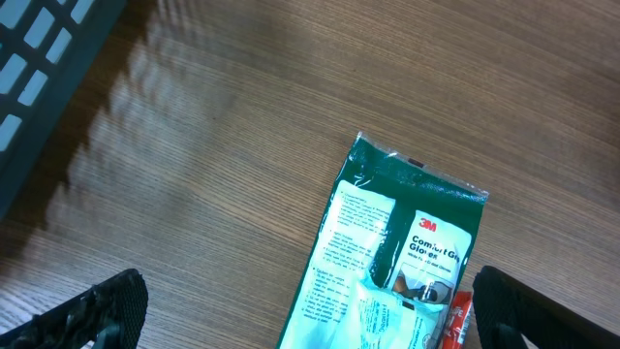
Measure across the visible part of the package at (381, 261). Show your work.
Actual size ≈ 12.8 cm
Endpoints: (316, 238), (456, 288)
Size in the image = √((456 − 316)² + (288 − 238)²) = 149 px
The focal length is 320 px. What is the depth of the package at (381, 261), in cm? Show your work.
Distance = focal length × actual size ÷ size in the image = 320 × 12.8 ÷ 149 = 27.5 cm
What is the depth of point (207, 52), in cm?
29.8
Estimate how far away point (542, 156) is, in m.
0.309
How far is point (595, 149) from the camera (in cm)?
31.5
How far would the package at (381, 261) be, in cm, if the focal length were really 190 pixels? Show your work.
Distance = focal length × actual size ÷ size in the image = 190 × 12.8 ÷ 149 = 16.3 cm
